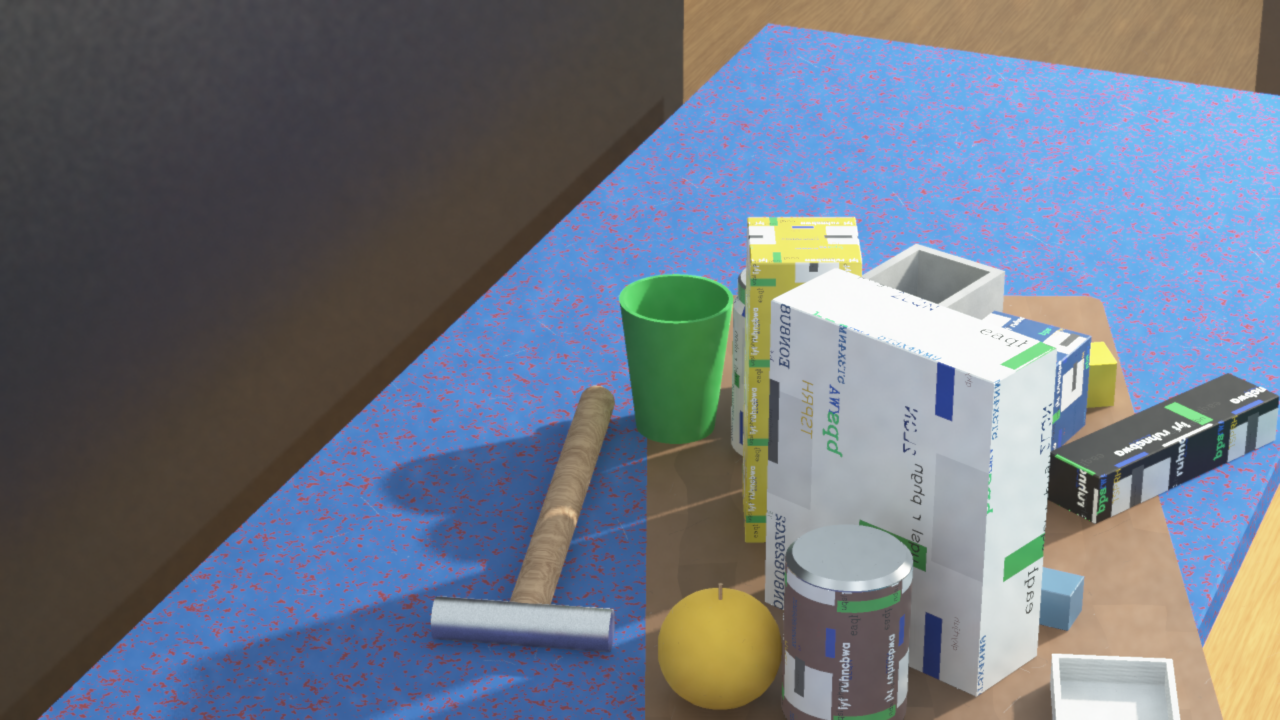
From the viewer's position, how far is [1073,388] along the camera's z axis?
7.145 ft

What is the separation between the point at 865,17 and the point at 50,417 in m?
3.318

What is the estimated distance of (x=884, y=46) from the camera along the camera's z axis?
2.875 metres

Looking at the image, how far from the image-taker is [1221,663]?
11.200ft

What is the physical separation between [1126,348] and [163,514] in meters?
0.709

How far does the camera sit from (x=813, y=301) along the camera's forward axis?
1.902 meters

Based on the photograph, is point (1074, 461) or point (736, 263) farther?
point (736, 263)

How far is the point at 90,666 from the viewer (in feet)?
6.933

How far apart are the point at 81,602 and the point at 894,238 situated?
0.746m

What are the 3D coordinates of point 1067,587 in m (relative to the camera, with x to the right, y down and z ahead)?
(0.265, 0.141, 1.967)

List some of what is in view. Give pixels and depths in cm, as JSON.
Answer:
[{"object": "box", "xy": [916, 460], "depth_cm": 186.8}, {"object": "can", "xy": [846, 625], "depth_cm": 181.6}]

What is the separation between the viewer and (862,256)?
246.8cm

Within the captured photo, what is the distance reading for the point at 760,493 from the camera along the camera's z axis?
205.0 centimetres

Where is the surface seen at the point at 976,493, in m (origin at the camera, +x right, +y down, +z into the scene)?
(0.196, 0.078, 1.845)

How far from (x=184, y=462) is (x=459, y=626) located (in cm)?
33.2

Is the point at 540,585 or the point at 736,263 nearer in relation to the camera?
the point at 540,585

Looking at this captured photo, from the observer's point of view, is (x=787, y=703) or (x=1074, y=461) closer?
(x=787, y=703)

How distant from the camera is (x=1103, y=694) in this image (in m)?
1.899
